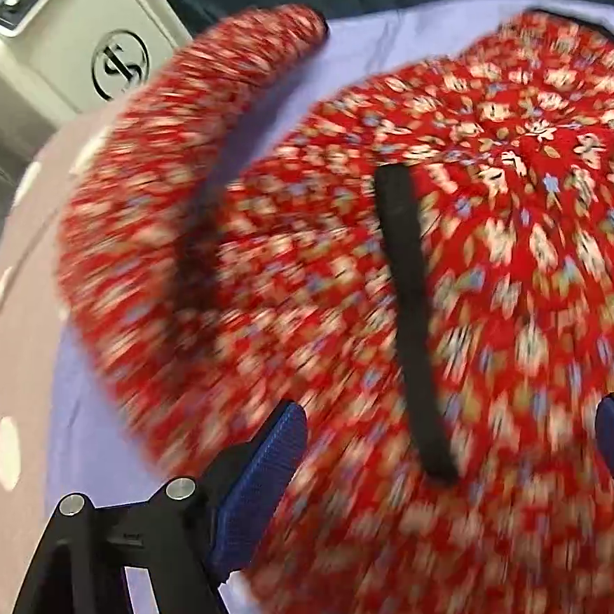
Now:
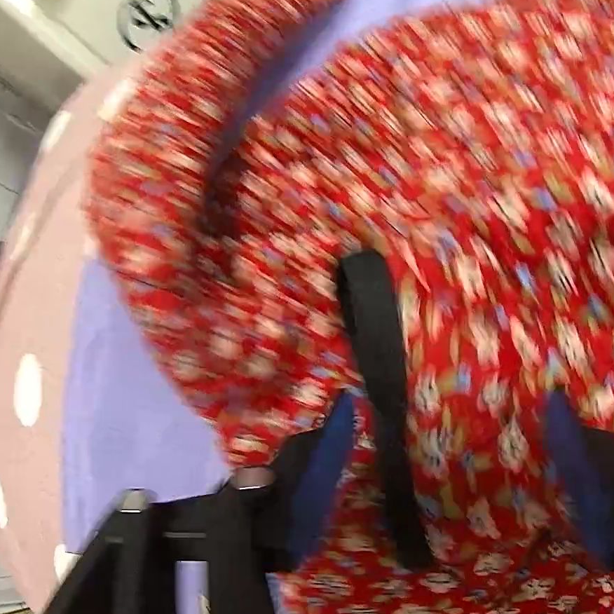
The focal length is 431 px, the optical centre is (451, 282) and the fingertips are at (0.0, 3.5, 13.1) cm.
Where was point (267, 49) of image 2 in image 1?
[238, 104]
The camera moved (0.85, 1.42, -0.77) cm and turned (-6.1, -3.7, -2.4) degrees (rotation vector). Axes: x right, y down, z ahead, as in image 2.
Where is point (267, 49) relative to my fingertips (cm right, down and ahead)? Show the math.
In image 1: (238, 104)
Lens distortion: too large to triangulate
Estimated depth ≈ 24.7 cm
Right of the camera ≈ -12.7 cm
Down from the camera ≈ -16.1 cm
Offset = (right, down, depth) - fingertips = (-12.7, -16.1, 24.7) - (0.0, 3.5, 13.1) = (-12.7, -19.6, 11.6) cm
Between the fingers? no
